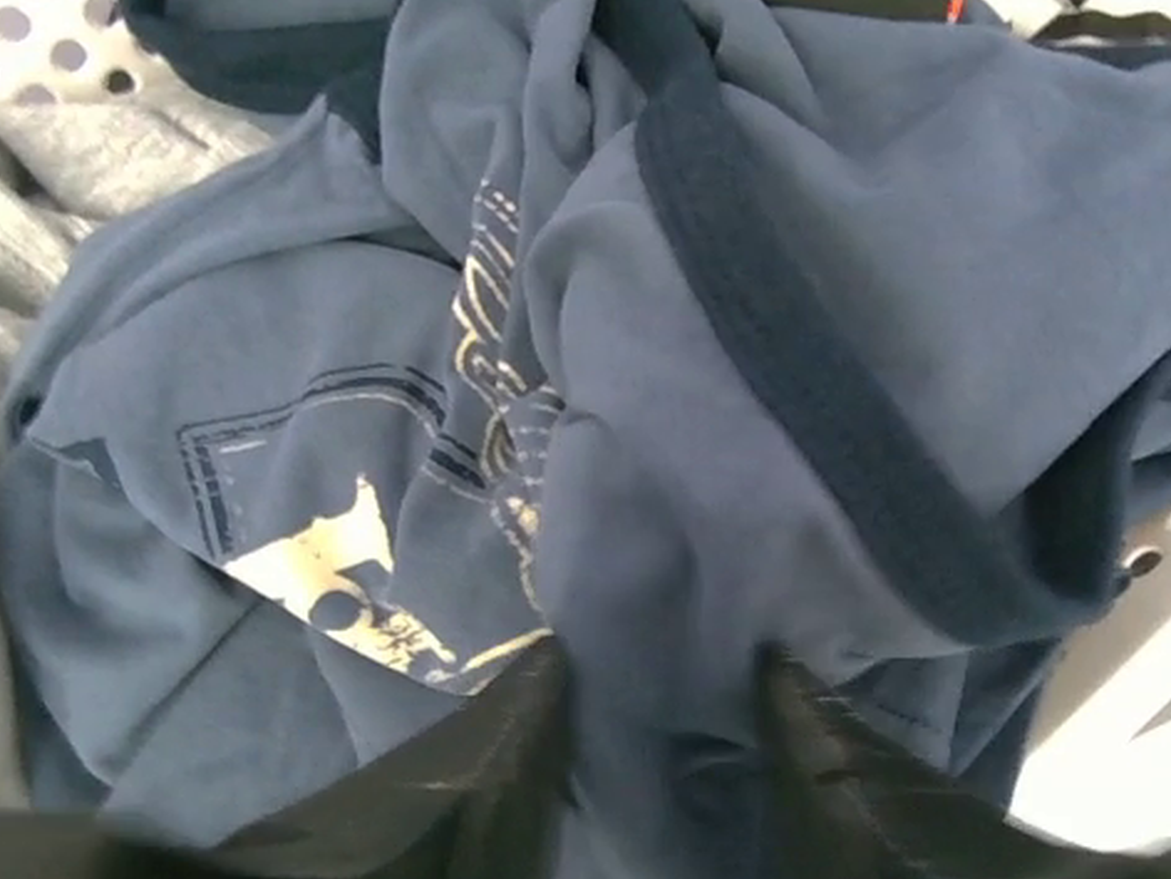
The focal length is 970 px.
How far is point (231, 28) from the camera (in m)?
0.19
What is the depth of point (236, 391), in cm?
16.3
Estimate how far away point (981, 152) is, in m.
0.15
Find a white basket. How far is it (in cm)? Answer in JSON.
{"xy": [16, 21], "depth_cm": 17.9}
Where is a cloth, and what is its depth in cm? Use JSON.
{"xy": [418, 393], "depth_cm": 16.2}
